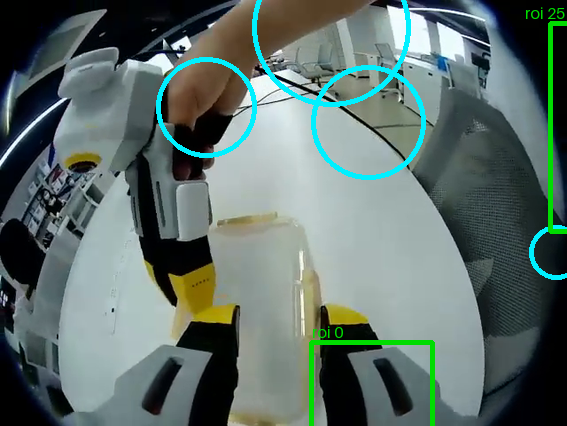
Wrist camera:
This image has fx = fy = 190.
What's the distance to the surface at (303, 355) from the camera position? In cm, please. 14.8
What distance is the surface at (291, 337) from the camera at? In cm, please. 16.2
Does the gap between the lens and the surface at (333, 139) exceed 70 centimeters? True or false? false
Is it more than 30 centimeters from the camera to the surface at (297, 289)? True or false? false
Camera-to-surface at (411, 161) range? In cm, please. 140.3
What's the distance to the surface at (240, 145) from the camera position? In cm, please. 43.5
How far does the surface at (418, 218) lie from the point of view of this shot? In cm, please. 20.0
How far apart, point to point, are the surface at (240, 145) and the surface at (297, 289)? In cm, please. 37.4
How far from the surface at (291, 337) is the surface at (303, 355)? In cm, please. 2.3
